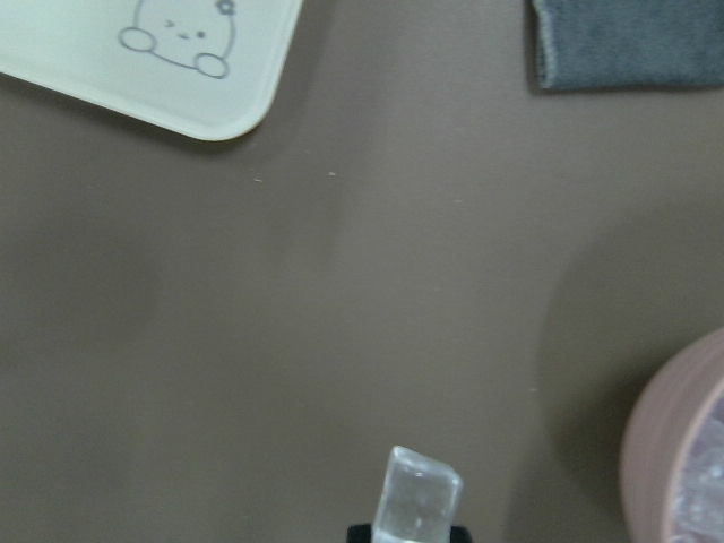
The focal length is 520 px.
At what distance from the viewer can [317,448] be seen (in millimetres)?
307

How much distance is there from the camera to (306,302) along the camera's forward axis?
302mm

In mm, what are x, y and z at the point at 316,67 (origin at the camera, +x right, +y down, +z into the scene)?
(-27, -114, 294)

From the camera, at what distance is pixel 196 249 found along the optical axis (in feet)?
0.969

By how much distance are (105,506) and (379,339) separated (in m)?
0.184

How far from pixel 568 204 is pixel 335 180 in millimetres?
138

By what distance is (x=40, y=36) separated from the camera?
0.924ft

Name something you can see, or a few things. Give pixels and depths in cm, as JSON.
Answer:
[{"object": "single ice cube", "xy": [421, 498], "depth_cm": 14.4}]

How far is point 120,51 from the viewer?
0.936 ft

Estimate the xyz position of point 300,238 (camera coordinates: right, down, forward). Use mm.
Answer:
(-36, -18, 299)

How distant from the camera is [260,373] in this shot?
0.992 feet

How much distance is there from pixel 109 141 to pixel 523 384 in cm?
27.5

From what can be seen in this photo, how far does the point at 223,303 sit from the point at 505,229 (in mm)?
169

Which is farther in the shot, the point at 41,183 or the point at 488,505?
the point at 488,505

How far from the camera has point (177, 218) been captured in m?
0.294

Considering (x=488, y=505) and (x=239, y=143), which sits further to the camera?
(x=488, y=505)

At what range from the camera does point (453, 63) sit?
0.984 ft
